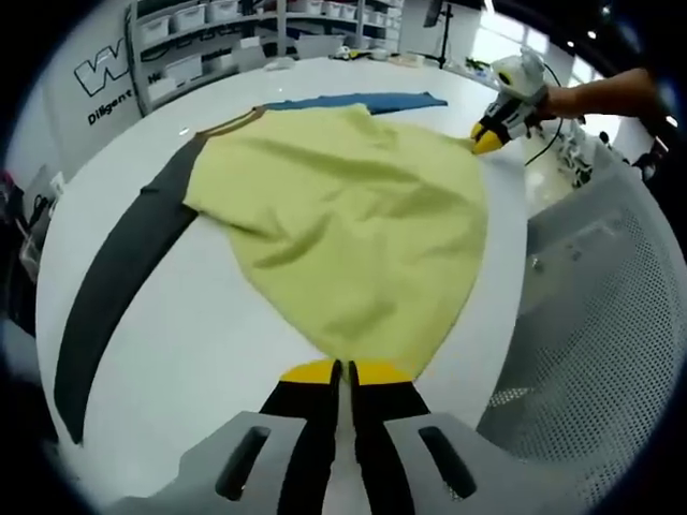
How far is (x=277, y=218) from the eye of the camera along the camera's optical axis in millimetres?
178

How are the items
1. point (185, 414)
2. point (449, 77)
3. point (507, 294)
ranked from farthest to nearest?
point (449, 77), point (507, 294), point (185, 414)

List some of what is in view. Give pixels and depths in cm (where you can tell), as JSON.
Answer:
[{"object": "white table", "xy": [193, 354], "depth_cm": 11.3}, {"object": "yellow garment", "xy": [344, 231], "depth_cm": 17.5}, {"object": "dark grey sleeve", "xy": [117, 279]}]

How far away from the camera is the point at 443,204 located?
7.93 inches

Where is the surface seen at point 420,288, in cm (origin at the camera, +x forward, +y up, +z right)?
(15.0, -2.1, 4.9)

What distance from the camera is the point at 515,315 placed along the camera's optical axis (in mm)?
142

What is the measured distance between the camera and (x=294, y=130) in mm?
271

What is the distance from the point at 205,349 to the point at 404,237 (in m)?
0.165

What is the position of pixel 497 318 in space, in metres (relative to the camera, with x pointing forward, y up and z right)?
(0.140, -0.046, 0.112)

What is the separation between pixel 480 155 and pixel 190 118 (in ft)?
1.960

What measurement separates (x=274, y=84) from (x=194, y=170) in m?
0.479

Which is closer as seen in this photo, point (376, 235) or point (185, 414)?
point (185, 414)

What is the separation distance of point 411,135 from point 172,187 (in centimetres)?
32.7

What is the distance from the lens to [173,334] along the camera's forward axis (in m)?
0.118

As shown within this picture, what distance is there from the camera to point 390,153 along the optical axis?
24.9 centimetres

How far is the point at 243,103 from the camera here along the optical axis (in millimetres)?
383

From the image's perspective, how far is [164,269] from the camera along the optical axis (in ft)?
0.478

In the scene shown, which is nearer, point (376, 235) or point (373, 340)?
point (373, 340)
